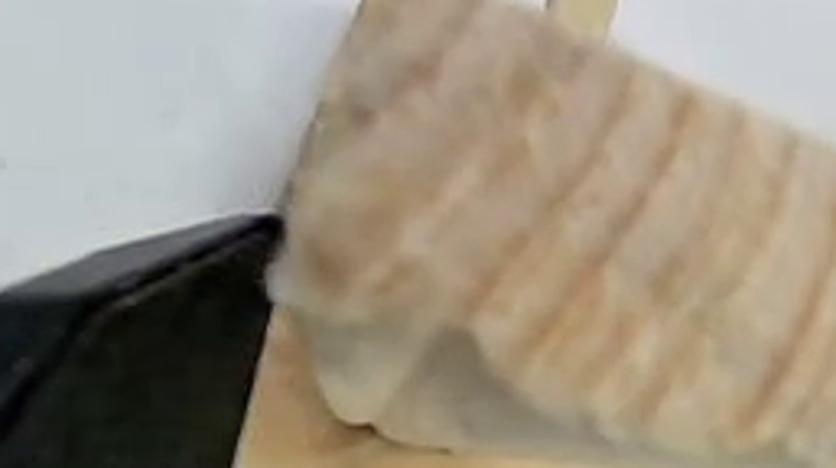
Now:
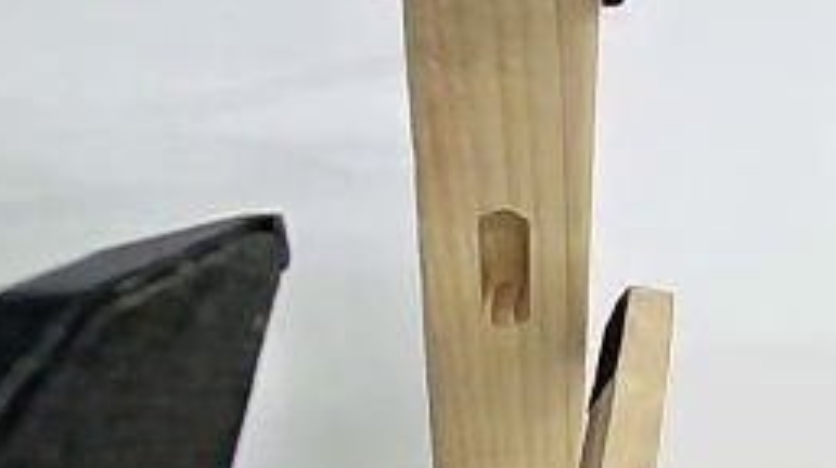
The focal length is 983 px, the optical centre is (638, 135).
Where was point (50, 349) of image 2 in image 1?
on the gripper
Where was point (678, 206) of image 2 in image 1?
out of view
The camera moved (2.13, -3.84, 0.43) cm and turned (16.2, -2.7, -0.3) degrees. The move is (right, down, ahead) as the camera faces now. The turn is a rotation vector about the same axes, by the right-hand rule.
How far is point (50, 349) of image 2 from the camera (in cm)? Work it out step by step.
Match in image 1: it moves with the camera, so can't triangulate
Estimated depth ≈ 6.4 cm
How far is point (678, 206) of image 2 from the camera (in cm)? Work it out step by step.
Match in image 1: out of view, so can't triangulate
Estimated depth ≈ 41.8 cm
